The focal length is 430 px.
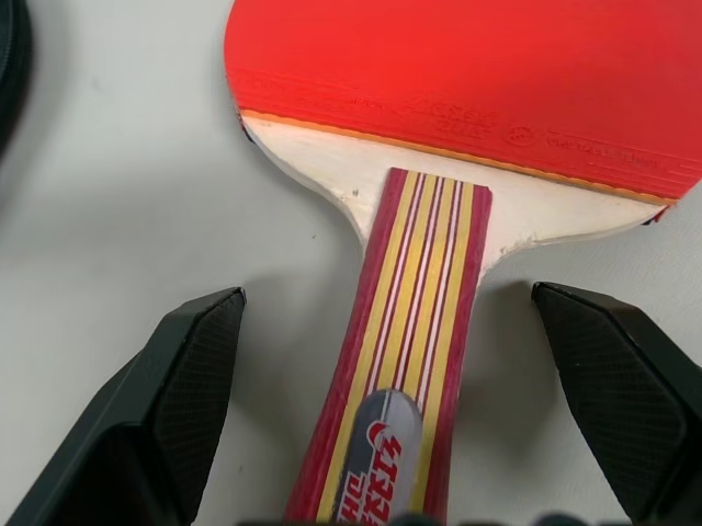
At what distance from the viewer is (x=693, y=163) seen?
0.104 meters

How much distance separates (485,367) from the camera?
10.0cm

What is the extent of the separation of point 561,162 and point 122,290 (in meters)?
0.112

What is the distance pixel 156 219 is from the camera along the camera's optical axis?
11.5 centimetres

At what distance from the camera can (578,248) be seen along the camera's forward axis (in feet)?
0.375

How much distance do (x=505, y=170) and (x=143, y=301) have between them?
9.5 cm

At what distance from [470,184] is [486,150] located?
12 mm

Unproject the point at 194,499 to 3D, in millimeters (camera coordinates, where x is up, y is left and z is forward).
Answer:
(-38, 24, 69)

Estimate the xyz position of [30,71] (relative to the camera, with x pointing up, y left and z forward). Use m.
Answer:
(0.060, 0.098, 0.133)

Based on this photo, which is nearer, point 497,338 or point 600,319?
point 600,319

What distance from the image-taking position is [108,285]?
108 mm

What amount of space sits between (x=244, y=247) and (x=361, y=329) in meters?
0.043

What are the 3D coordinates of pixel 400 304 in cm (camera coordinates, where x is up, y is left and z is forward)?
(-0.8, -1.1, 8.7)

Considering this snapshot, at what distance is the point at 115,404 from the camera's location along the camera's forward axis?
0.196ft

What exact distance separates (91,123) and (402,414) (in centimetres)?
12.1

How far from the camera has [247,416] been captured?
95 mm

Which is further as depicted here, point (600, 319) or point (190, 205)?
point (190, 205)

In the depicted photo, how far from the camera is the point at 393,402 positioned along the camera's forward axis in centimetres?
7.5

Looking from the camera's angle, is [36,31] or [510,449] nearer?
[510,449]

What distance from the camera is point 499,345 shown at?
0.337ft
